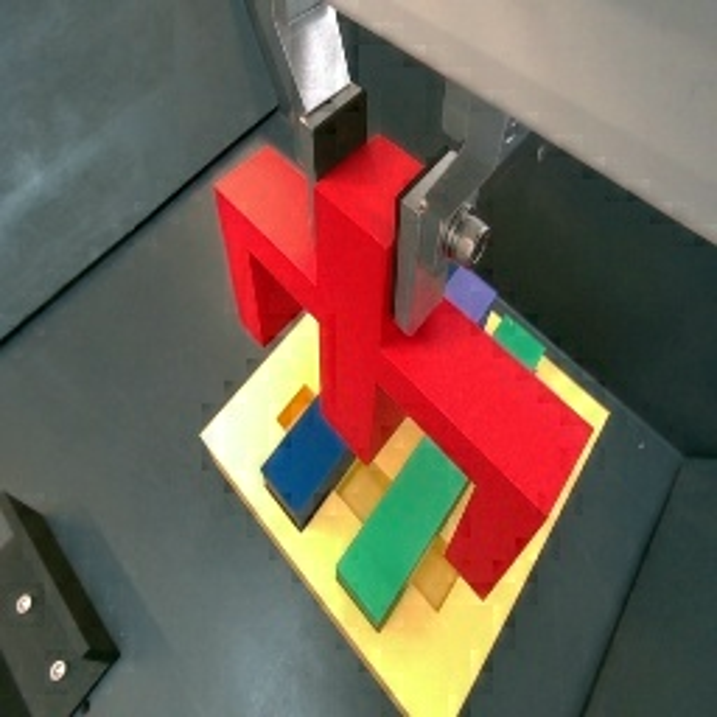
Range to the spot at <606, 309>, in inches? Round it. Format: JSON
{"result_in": 15}

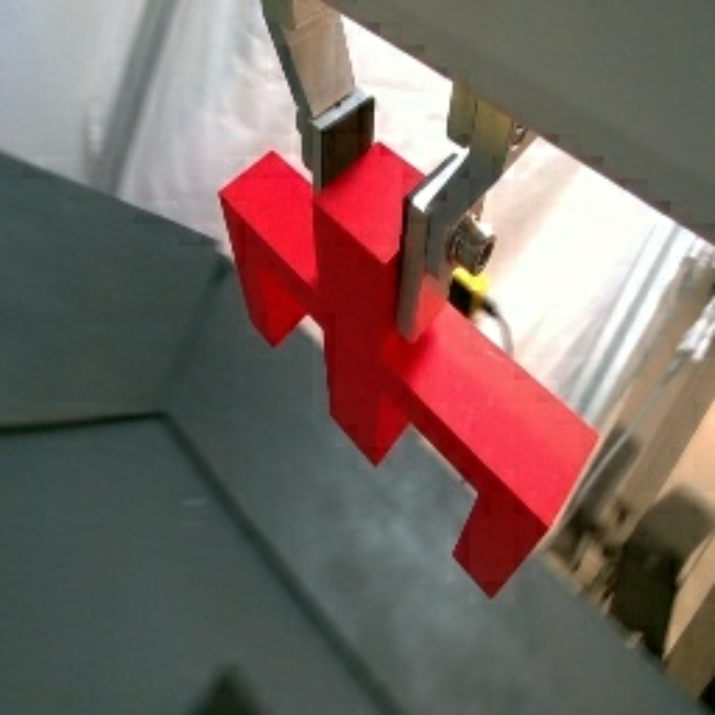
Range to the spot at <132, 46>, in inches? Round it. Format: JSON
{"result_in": 36}

